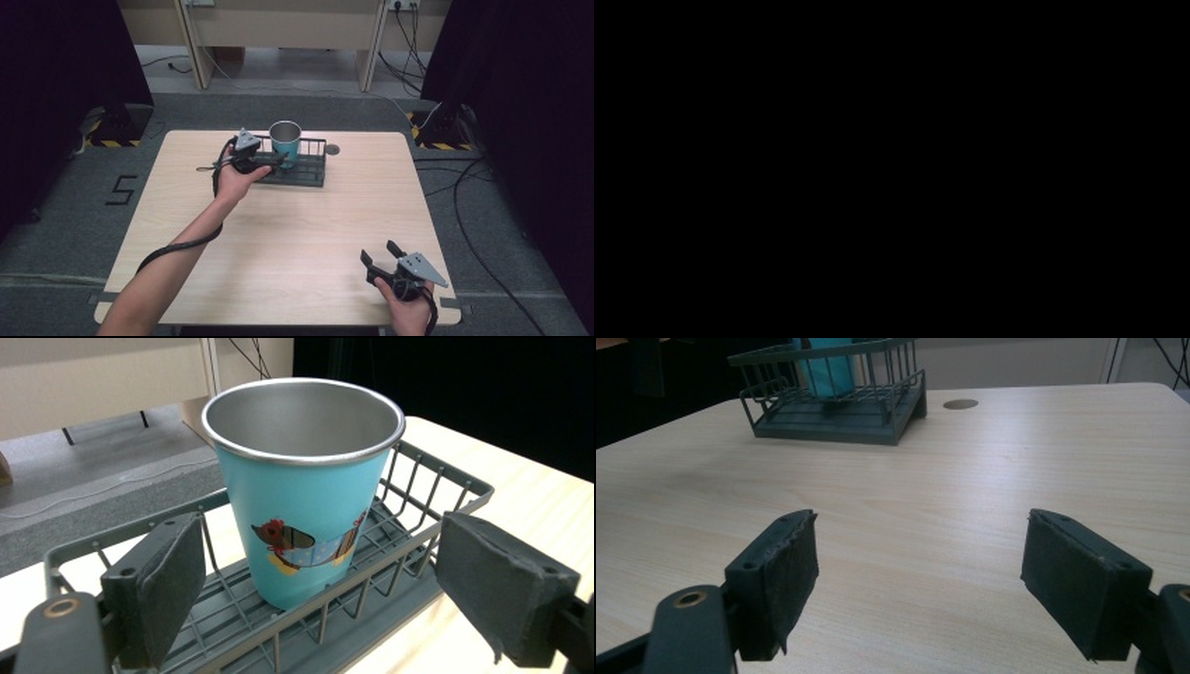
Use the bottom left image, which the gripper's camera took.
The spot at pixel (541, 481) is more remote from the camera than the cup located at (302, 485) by 273 mm.
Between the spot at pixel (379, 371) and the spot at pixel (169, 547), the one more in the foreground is the spot at pixel (169, 547).
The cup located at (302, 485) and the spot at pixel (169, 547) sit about 52 mm from each other.
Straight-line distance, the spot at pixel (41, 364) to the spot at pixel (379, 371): 1290 mm.
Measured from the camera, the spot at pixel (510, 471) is 401 mm away.
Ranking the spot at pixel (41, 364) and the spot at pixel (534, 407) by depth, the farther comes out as the spot at pixel (41, 364).
